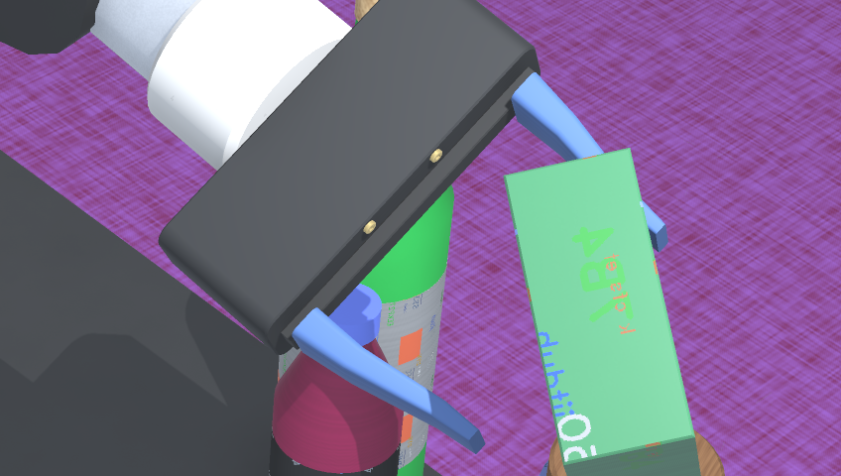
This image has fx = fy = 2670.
Give me the depth of the box at x=601, y=319.
A: 0.82 meters
B: 0.53 meters
Answer: A
Any idea how far the bottle at x=335, y=410 is from the point at x=581, y=329?
A: 0.68 meters
B: 0.38 meters
Answer: B
Ranking the point at x=581, y=329 and the bottle at x=335, y=410 by distance from the camera, which comes out farther?
A: the bottle at x=335, y=410
B: the point at x=581, y=329
Answer: A
If I'm looking through this camera, how far away is the point at x=723, y=173?
A: 6.44 meters
B: 2.93 meters
Answer: B
